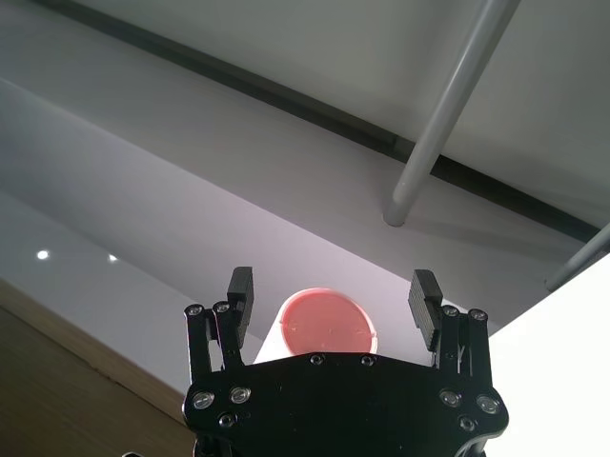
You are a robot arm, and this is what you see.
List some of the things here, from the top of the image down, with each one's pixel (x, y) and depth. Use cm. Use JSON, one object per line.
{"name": "gray metal pole", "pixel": [494, 16], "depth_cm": 52.3}
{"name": "gray metal pole", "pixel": [597, 244], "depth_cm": 66.0}
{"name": "white cup with pink lid", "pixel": [316, 319], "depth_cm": 17.0}

